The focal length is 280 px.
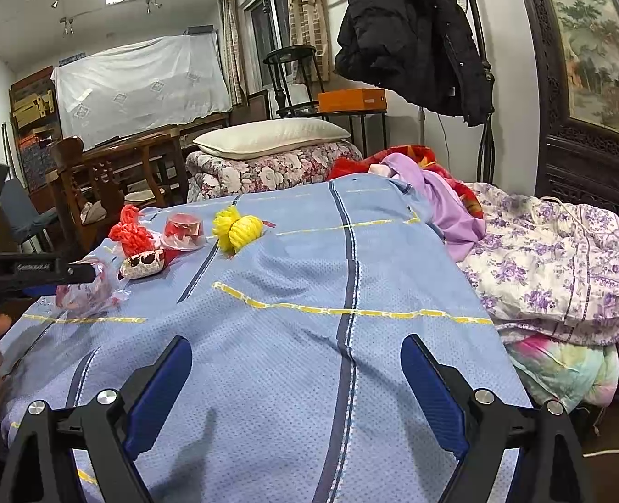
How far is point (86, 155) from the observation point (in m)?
0.777

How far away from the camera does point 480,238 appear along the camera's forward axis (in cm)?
51.1

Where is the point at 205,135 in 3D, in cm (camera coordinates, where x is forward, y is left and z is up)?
(121.2, 49.2, 56.0)

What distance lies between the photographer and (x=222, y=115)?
293.1cm

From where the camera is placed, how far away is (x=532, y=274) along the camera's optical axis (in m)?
0.377

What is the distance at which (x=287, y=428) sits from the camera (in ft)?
0.380

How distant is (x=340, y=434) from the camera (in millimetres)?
111

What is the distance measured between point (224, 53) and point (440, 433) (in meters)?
3.499

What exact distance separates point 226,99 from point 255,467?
3510 mm

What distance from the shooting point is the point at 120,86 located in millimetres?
2112

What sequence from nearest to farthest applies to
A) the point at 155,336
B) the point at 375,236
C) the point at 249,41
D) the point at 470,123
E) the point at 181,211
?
the point at 155,336, the point at 375,236, the point at 181,211, the point at 470,123, the point at 249,41

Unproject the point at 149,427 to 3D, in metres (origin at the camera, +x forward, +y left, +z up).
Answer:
(0.063, 0.048, -0.053)

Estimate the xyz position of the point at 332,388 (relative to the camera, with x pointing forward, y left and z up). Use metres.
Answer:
(0.135, -0.013, -0.071)

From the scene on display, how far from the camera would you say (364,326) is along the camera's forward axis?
170 mm

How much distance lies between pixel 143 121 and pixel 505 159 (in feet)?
10.383

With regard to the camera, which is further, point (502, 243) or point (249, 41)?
point (249, 41)

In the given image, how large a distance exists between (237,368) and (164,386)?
0.250 ft

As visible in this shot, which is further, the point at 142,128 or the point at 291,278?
the point at 142,128

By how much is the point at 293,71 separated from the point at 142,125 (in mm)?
1756

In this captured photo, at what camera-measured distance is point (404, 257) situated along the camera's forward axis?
9.37 inches

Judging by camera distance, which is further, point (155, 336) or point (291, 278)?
point (291, 278)

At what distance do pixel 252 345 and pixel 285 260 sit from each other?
8.0cm

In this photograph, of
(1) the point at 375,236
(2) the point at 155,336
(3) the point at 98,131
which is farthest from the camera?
(3) the point at 98,131
